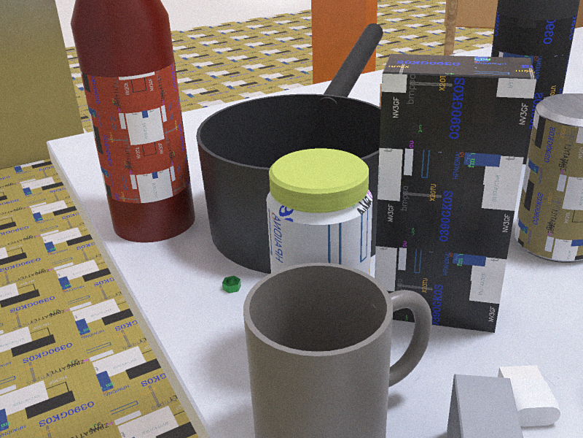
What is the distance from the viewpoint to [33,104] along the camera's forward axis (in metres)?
2.69

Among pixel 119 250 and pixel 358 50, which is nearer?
pixel 119 250

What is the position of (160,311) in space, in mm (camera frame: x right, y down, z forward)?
(-98, 69, 465)

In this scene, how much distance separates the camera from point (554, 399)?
0.36 m

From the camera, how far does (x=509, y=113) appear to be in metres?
0.35

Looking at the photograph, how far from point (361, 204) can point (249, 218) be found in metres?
0.15

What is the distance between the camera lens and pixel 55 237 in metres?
2.21

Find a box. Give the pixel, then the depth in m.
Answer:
(450, 180), 0.382 m

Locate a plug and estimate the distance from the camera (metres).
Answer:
(531,396), 0.358 metres

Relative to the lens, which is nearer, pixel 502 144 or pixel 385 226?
pixel 502 144

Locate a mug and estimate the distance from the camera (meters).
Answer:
(326, 378), 0.287 meters

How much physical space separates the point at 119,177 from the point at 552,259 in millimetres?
362

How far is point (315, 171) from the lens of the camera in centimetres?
35.3

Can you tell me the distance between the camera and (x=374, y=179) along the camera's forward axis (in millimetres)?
479

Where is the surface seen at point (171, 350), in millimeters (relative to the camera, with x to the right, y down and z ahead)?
(-83, 91, 427)

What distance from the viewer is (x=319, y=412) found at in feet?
0.98

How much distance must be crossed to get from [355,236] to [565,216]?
214mm

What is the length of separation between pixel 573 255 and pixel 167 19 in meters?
0.37

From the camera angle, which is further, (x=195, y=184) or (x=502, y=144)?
(x=195, y=184)

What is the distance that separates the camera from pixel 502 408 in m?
0.31

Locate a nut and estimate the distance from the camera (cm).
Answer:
(231, 284), 48.0 cm
